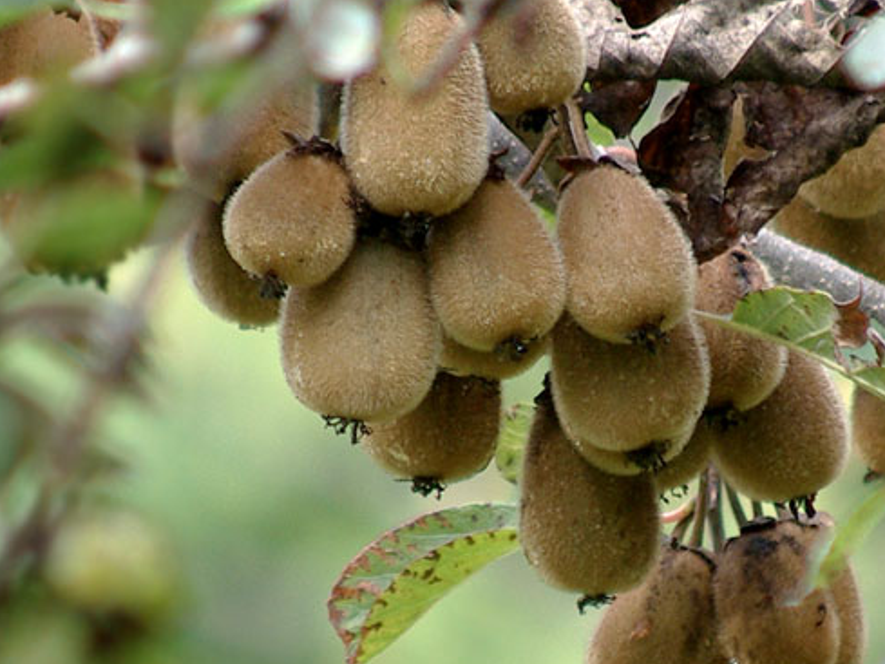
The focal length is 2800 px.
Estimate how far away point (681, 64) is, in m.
0.875
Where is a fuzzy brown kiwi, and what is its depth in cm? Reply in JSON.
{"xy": [418, 122], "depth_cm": 75.2}
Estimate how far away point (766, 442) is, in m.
0.838
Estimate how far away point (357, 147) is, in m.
0.760
